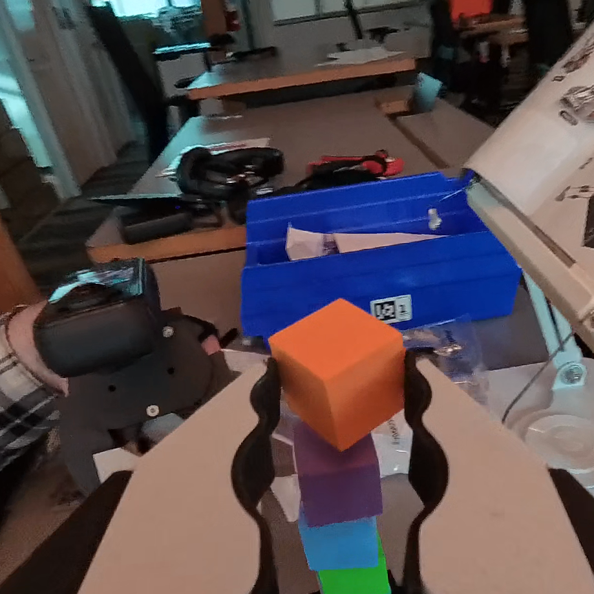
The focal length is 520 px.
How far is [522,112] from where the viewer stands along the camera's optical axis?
33.0cm

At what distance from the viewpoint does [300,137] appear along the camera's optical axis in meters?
1.38

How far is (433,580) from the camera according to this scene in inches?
2.52

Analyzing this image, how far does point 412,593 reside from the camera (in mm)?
73

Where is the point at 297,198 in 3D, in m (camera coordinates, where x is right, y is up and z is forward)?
(0.009, 0.110, 0.690)

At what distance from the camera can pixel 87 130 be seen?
5314 millimetres

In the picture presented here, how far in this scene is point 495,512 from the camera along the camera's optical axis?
0.08 metres

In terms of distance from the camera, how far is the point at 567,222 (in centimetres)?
27.0

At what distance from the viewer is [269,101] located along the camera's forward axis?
77.57 inches

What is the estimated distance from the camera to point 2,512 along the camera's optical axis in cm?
40.5
